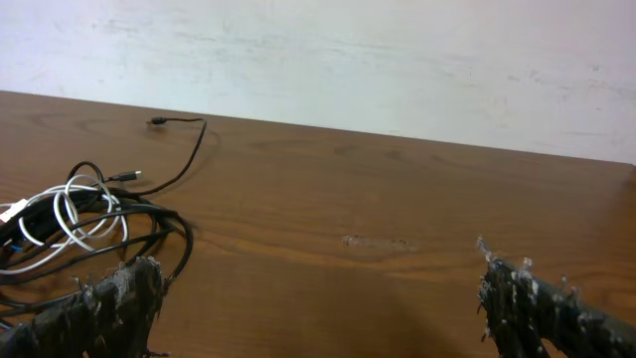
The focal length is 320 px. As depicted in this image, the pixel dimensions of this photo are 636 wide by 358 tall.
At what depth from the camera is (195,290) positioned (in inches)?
11.23

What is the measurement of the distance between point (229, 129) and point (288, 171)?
0.173 meters

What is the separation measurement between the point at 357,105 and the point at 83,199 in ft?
1.441

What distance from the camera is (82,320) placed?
65 millimetres

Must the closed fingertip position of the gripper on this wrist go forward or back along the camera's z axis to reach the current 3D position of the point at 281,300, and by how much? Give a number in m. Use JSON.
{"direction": "forward", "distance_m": 0.189}

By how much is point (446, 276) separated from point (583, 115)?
0.467 metres

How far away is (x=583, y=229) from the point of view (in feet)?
1.334

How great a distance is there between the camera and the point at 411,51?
535 millimetres

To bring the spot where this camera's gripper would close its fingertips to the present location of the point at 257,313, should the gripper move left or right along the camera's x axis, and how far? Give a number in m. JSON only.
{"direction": "left", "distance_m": 0.048}

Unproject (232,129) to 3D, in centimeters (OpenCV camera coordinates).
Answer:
(-14.8, -8.5, 57.6)

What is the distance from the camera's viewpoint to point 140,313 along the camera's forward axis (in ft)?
0.275

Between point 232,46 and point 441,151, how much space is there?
16.19 inches

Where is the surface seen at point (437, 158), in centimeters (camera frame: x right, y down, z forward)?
(20.8, -3.2, 54.5)

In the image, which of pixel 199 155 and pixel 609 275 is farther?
pixel 199 155

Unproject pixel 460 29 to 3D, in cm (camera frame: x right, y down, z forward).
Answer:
(23.2, -23.6, 51.1)

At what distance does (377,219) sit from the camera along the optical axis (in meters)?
0.391

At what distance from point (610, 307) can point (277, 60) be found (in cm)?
54.4

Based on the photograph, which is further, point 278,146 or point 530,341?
point 278,146

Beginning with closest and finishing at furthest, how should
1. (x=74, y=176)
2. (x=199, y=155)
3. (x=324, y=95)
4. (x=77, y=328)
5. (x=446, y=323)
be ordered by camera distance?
1. (x=77, y=328)
2. (x=446, y=323)
3. (x=74, y=176)
4. (x=199, y=155)
5. (x=324, y=95)

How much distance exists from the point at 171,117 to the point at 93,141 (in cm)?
13.7

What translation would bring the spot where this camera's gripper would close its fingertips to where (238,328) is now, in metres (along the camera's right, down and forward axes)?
(-0.062, 0.087, 0.164)

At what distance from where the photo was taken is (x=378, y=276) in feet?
1.034

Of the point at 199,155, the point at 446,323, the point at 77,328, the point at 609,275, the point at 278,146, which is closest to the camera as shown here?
the point at 77,328

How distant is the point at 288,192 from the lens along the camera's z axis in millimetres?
426

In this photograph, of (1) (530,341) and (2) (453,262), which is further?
(2) (453,262)

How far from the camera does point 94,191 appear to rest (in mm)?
354

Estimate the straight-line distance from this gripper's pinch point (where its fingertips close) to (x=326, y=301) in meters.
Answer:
0.207
